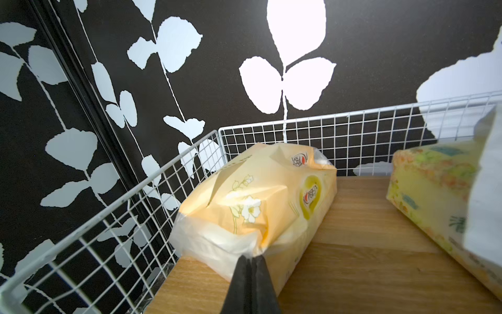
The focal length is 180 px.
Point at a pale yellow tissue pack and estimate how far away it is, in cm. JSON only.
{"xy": [255, 211], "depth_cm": 10.8}
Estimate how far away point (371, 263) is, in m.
0.117
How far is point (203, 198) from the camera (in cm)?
12.7
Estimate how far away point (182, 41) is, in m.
0.301
